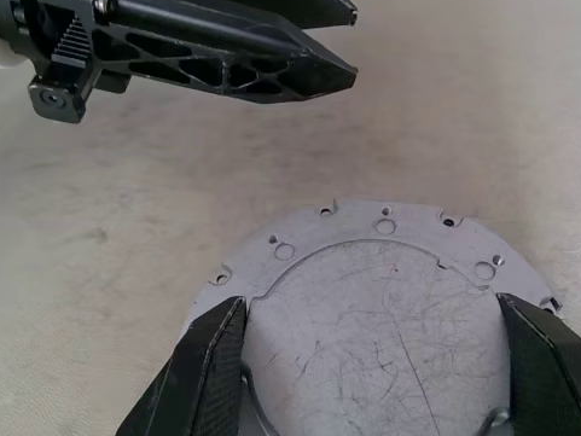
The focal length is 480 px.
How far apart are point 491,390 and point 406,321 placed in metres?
0.021

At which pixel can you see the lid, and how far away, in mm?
(384, 365), 95 mm

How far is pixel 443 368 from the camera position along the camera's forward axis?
0.093 m

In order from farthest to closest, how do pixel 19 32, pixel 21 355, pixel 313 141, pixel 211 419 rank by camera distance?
pixel 313 141 > pixel 21 355 > pixel 19 32 > pixel 211 419

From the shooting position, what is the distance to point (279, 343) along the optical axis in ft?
0.330

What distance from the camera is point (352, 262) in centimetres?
11.0

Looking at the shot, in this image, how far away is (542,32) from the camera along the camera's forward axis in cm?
21.1

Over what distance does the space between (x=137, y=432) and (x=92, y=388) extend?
0.293ft

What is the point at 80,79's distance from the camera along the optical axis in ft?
0.407

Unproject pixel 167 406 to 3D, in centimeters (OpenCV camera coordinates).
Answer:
(-1.8, 2.8, 7.0)

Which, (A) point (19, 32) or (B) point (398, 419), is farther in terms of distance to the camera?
(A) point (19, 32)

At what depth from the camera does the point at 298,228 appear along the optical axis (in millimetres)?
119

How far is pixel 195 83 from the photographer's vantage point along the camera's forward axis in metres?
0.131

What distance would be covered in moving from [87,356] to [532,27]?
226 millimetres

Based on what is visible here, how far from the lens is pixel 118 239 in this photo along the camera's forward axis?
0.181 metres

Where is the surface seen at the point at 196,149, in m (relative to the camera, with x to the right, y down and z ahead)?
(-0.039, -0.029, 0.204)

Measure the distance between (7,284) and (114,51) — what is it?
0.102 metres

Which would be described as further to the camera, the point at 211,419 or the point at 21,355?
the point at 21,355
